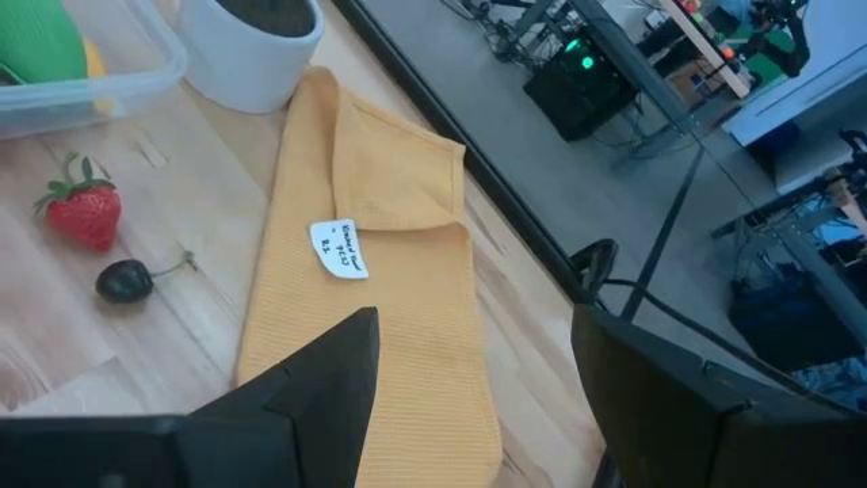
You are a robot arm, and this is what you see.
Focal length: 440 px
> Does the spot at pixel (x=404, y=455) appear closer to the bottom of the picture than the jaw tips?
Yes.
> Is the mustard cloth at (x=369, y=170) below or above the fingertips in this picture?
The mustard cloth at (x=369, y=170) appears above the fingertips in the picture.
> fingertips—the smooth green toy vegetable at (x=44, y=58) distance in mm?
About 291 mm straight-line.
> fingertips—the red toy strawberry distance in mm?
About 231 mm straight-line.
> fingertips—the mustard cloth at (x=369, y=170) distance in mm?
About 284 mm straight-line.
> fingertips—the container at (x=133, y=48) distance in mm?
About 358 mm straight-line.
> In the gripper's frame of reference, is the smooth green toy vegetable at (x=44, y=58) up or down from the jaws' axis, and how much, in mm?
It's 67 mm up in the gripper's frame.
